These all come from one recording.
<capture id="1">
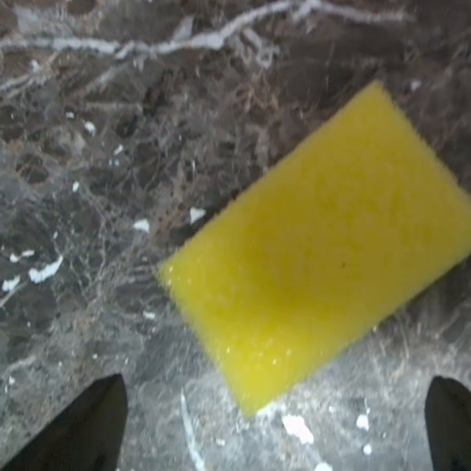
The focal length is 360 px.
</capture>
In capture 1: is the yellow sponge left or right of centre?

Right

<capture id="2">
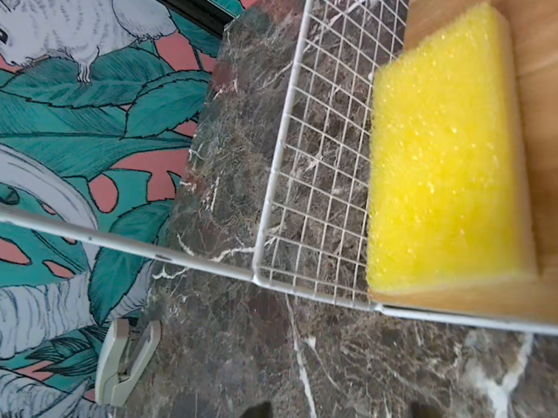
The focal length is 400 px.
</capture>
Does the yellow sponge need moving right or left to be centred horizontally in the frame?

Left

